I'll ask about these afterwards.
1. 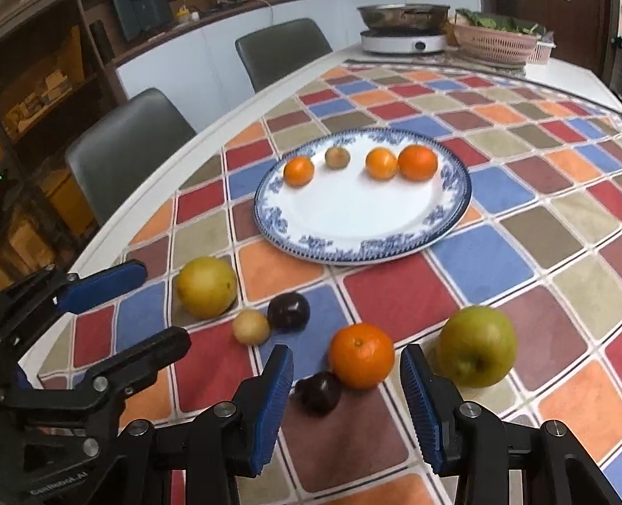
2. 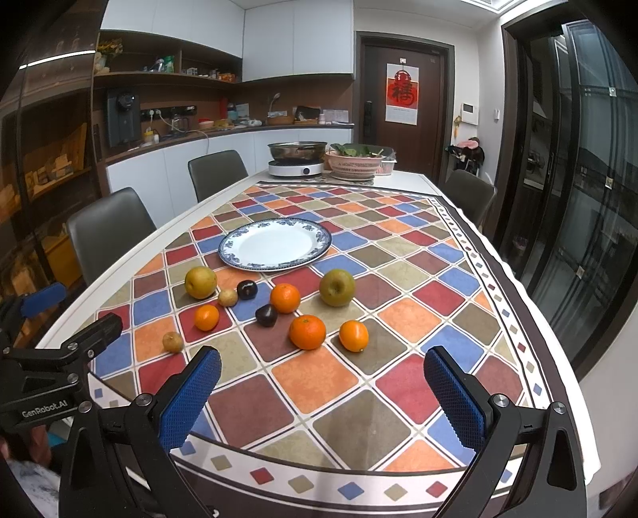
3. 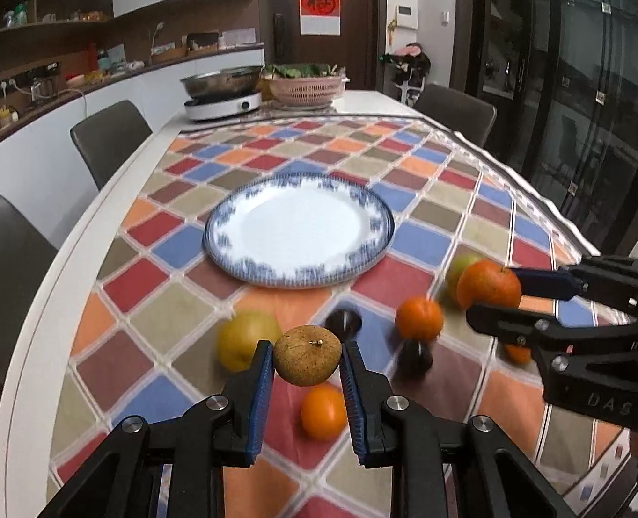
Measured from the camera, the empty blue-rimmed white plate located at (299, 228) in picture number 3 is 33 centimetres away.
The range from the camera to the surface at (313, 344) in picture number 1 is 21 centimetres.
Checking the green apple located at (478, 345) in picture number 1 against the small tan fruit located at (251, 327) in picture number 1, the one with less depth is the green apple.
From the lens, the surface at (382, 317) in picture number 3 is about 24 centimetres away.
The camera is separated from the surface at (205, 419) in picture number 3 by 7 centimetres.
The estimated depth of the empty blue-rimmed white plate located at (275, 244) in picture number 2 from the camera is 48 centimetres.
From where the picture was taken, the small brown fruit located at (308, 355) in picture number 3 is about 10 centimetres away.
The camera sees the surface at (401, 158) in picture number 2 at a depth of 229 centimetres.
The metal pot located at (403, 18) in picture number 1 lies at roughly 57 centimetres from the camera.
